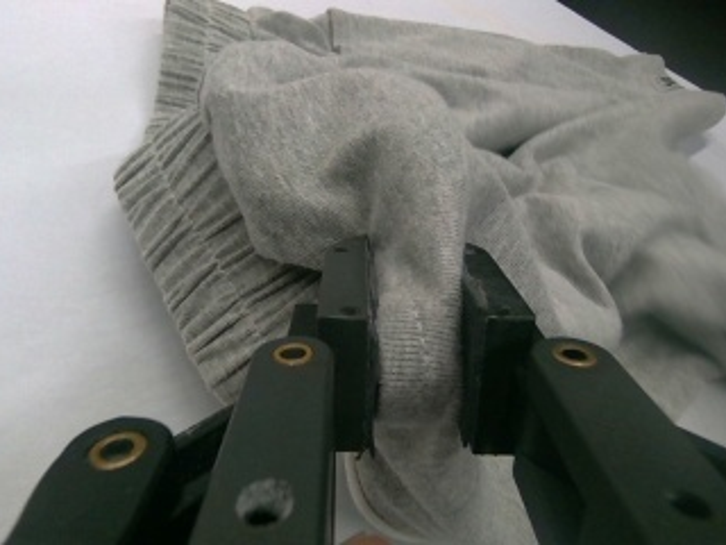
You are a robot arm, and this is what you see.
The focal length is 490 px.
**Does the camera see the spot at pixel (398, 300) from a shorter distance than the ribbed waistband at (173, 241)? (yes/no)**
Yes

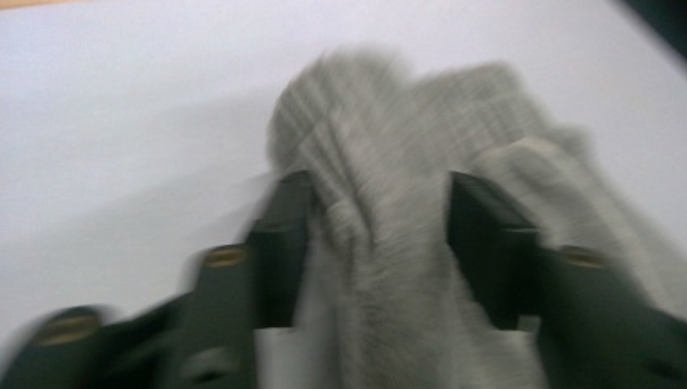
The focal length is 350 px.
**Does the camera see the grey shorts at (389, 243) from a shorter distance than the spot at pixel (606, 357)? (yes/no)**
No

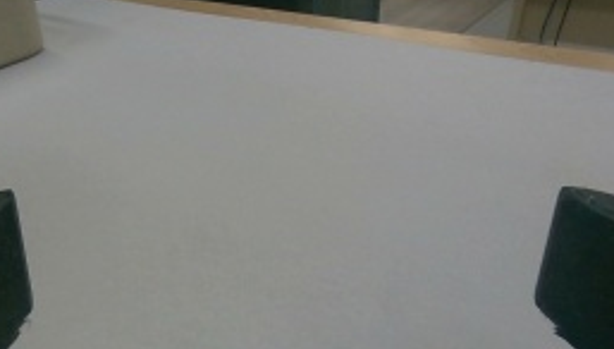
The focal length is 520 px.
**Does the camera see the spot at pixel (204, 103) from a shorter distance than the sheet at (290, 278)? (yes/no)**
No

